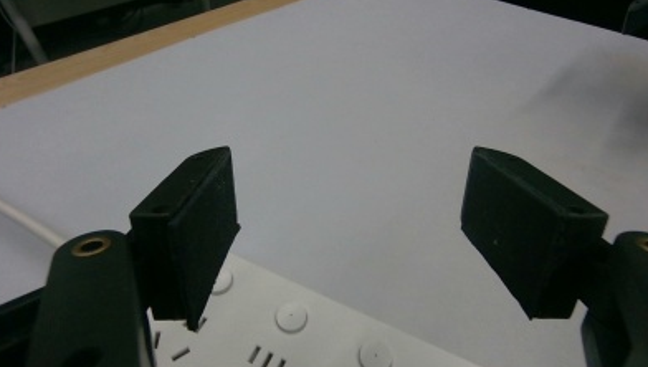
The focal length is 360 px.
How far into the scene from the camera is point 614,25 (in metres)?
0.551

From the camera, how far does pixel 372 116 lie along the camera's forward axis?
0.337m

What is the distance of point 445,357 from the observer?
16.0 centimetres

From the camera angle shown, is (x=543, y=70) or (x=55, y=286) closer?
(x=55, y=286)

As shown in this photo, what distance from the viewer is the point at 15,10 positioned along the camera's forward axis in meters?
1.338

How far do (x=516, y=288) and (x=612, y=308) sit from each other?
0.068 feet

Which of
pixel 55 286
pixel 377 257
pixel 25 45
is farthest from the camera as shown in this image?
pixel 25 45

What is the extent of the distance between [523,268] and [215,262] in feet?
0.249

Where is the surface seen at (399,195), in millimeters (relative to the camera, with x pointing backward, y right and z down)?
(-268, 56, 9)

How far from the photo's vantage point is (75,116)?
1.067 feet

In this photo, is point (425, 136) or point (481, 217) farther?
point (425, 136)

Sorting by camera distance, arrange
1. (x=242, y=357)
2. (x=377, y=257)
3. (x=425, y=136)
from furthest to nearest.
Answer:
(x=425, y=136), (x=377, y=257), (x=242, y=357)

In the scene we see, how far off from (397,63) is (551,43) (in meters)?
0.214

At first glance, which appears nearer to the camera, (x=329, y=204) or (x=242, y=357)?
(x=242, y=357)

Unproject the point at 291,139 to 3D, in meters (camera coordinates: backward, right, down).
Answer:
(-0.310, -0.028, -0.038)

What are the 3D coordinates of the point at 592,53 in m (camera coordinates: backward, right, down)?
(-0.438, 0.331, -0.160)

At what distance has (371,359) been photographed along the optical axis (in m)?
0.158

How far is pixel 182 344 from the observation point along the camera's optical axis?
16.1cm

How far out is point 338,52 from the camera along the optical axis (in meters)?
0.424

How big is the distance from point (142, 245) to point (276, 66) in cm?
35.2

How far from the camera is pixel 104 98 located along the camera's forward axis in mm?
347

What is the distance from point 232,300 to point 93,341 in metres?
0.131

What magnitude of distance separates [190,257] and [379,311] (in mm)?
151
